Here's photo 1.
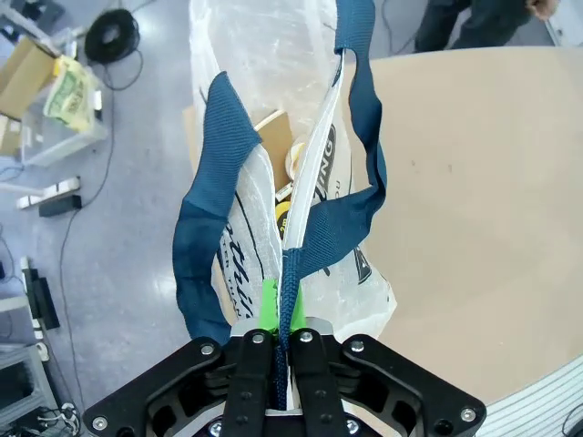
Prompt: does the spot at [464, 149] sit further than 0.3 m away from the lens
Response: yes

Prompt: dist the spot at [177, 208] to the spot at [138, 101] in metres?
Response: about 0.58 m

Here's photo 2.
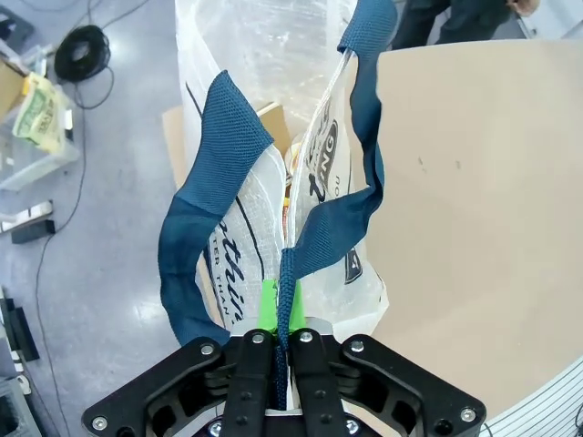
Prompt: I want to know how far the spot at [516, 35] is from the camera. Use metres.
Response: about 1.39 m

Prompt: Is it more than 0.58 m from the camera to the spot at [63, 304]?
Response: yes

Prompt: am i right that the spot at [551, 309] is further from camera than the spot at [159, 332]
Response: no

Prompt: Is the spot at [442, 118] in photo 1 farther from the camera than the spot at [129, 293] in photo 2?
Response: no

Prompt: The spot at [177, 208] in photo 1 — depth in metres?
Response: about 1.39 m

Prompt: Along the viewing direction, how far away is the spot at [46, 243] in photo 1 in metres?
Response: about 1.44 m

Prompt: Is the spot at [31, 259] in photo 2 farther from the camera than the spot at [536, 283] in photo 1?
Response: yes

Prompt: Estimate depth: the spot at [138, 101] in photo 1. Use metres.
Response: about 1.41 m

